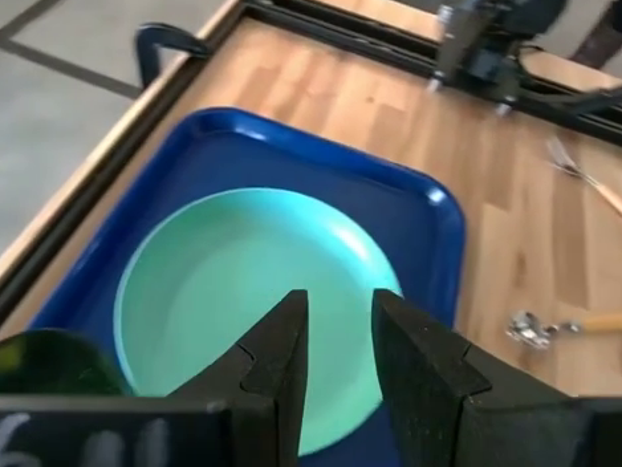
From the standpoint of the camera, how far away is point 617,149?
0.647 metres

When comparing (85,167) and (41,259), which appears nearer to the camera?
(41,259)

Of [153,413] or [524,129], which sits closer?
[153,413]

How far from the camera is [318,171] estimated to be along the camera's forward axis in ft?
1.729

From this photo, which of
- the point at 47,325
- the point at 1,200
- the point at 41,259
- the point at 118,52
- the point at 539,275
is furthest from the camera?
the point at 118,52

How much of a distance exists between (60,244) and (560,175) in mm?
624

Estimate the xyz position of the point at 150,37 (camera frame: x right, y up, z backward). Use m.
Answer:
(-0.213, 0.259, -0.564)

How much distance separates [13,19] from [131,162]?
198.7 centimetres

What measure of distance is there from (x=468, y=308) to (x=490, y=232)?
112 millimetres

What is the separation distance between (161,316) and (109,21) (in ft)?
6.774

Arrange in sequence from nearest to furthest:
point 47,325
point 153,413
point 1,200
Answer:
point 153,413 < point 47,325 < point 1,200

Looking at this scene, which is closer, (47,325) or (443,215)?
(47,325)

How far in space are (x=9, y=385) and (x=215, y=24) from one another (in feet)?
1.833

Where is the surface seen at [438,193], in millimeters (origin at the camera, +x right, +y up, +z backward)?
(152, 48, -514)

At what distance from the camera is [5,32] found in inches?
71.71

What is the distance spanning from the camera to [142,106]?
52.0 cm

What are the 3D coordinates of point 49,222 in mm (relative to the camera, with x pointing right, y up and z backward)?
(-255, 11, -413)

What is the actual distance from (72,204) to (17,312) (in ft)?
0.379

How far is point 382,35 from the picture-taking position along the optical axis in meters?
0.681

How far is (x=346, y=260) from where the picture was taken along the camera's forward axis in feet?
1.460

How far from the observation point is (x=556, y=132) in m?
0.647

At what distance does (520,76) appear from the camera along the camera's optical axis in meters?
0.651

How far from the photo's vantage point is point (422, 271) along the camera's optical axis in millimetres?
473
